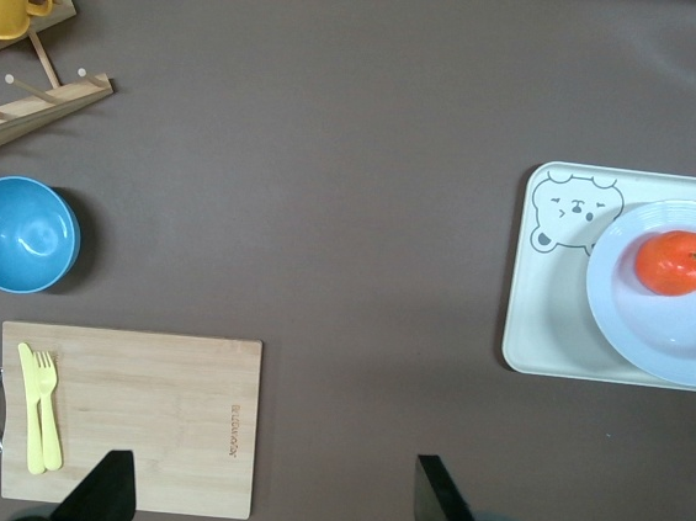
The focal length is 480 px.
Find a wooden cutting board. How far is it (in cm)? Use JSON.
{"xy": [171, 399], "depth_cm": 60.9}
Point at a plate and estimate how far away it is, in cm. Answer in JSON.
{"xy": [651, 327], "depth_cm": 60.5}
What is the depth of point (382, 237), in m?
0.599
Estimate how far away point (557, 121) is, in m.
0.585
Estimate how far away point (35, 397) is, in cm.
60.6
